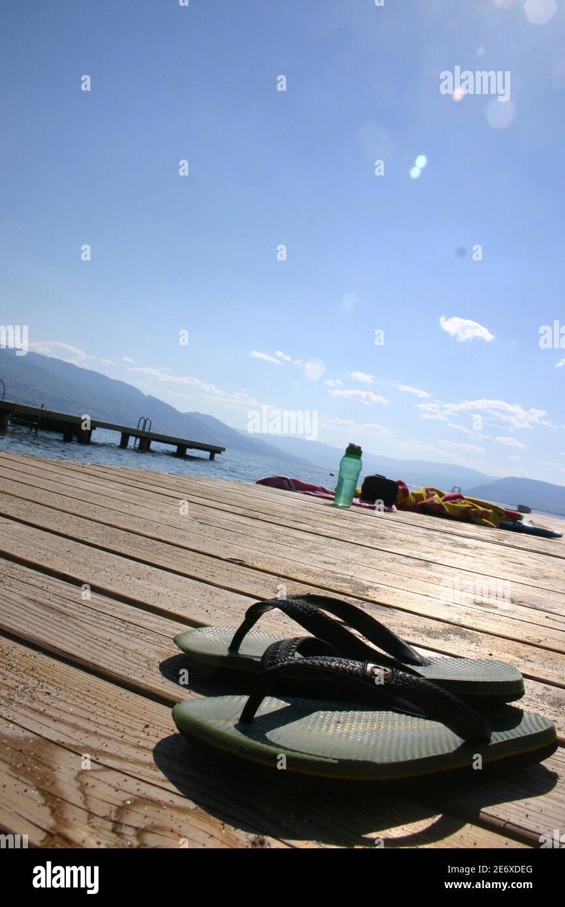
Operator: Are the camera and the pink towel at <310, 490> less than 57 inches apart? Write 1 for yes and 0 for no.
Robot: 0
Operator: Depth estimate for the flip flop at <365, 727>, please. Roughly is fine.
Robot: 18 inches.
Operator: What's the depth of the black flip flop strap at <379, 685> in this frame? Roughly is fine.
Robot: 17 inches.
